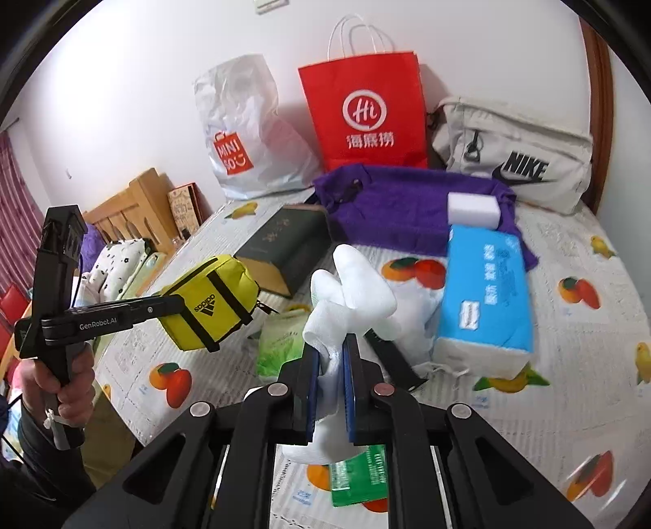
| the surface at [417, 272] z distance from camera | 30 cm |
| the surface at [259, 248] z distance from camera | 30 cm |
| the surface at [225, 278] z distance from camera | 24 cm |
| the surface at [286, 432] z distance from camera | 6 cm |
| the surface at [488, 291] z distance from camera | 19 cm |
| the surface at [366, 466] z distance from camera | 16 cm |
